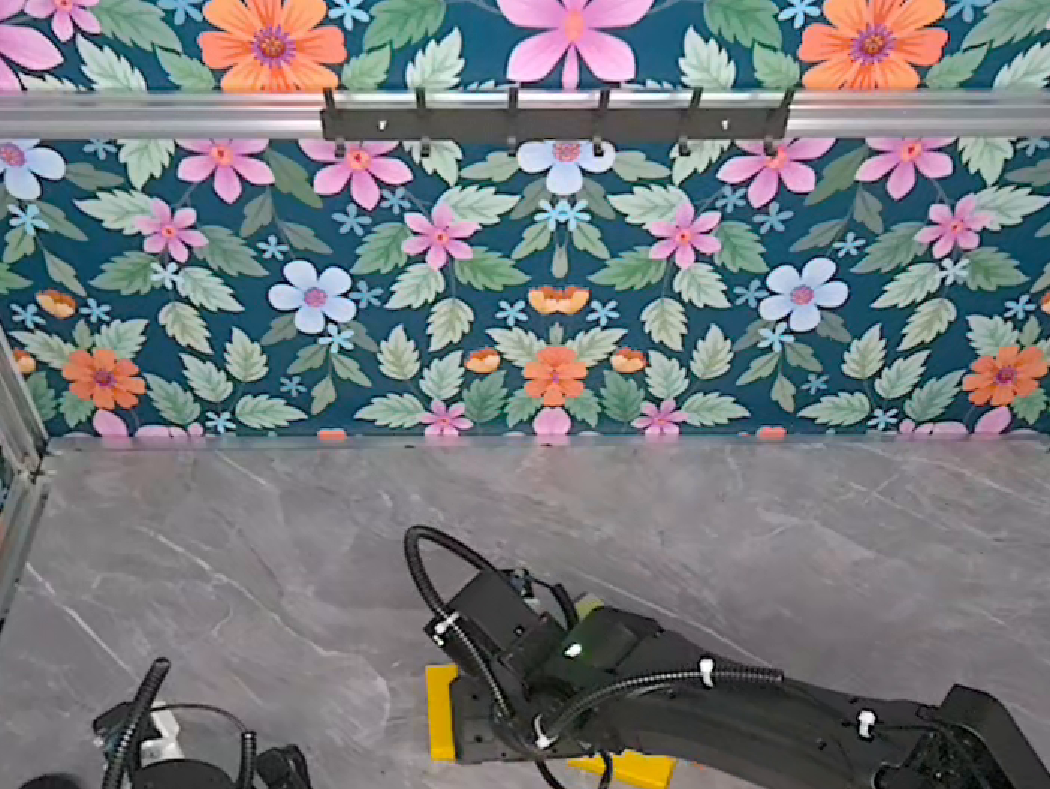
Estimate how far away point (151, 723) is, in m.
0.735
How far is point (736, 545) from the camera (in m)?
1.138
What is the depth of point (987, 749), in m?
0.528
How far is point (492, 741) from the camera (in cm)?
82.5
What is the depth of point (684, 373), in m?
1.200
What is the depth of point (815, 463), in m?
1.216
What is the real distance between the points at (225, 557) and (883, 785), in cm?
77.2
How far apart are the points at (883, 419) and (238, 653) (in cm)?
75.9
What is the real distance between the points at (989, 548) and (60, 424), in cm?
102.8
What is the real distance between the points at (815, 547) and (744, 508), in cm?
8.5
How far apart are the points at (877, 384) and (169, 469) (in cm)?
78.9
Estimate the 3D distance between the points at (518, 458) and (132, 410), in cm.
43.9
